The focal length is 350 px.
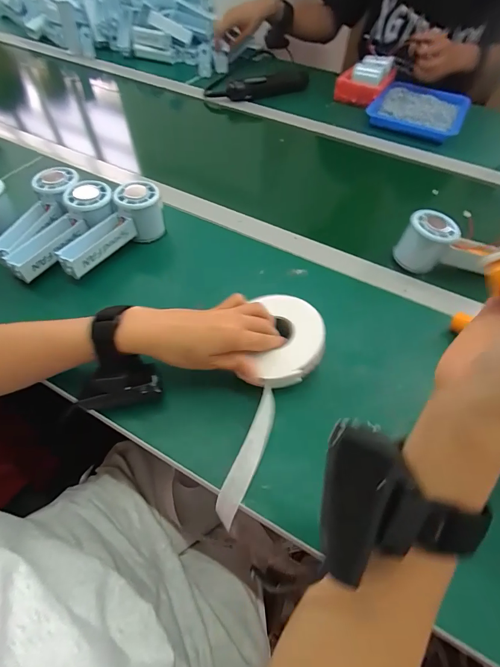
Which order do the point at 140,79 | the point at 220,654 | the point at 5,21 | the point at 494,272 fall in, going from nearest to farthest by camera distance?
the point at 494,272
the point at 220,654
the point at 140,79
the point at 5,21

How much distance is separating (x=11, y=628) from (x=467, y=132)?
1.05 metres

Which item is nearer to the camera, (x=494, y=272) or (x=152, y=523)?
(x=494, y=272)

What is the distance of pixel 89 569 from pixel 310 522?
21.3 cm

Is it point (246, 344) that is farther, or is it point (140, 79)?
point (140, 79)

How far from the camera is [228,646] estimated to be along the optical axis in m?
0.38

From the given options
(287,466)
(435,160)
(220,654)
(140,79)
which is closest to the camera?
(287,466)

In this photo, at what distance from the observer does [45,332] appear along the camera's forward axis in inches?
12.35

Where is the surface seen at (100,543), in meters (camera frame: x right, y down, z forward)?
(-0.162, 0.227, 0.378)

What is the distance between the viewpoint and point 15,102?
2172 mm

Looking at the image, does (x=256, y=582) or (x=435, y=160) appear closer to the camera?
(x=256, y=582)

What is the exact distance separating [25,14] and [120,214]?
3.247ft

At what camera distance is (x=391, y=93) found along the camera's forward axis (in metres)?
0.76

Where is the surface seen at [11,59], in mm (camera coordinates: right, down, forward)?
(-1362, -1561, 1993)

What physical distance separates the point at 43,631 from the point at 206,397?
0.654ft

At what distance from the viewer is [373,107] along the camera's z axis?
71.7 cm

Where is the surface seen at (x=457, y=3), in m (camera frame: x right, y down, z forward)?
(0.509, -0.808, 0.857)

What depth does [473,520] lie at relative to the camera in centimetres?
16.9

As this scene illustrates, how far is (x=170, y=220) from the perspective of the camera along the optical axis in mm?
510

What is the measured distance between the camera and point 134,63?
0.85 metres

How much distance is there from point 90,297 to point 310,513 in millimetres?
348

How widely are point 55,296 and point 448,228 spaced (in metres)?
0.48

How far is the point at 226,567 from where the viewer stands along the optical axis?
1.477 feet
